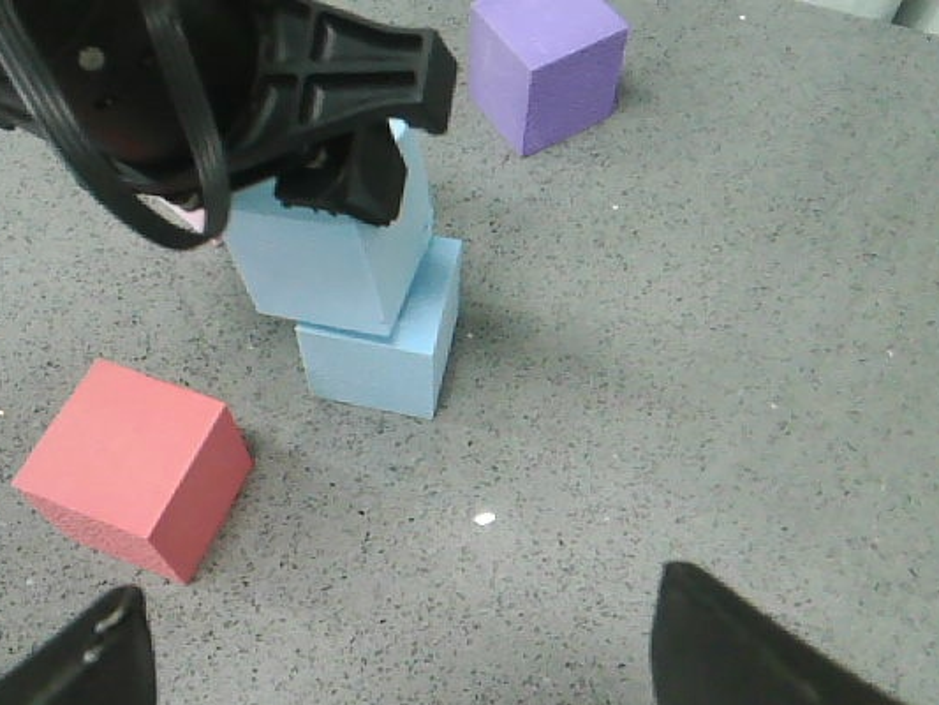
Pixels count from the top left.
To center the purple cube seen at (547, 57) on the tool axis, the gripper moves 7.0 cm right and 8.0 cm up.
To bring the tool in line with the red cube seen at (140, 467), nudge it left.
To be level with the red cube seen at (140, 467), the gripper must still advance 20.4 cm.
Projected onto the approach axis, the distance from the fingertips to the purple cube seen at (547, 57) comes to 36.8 cm.
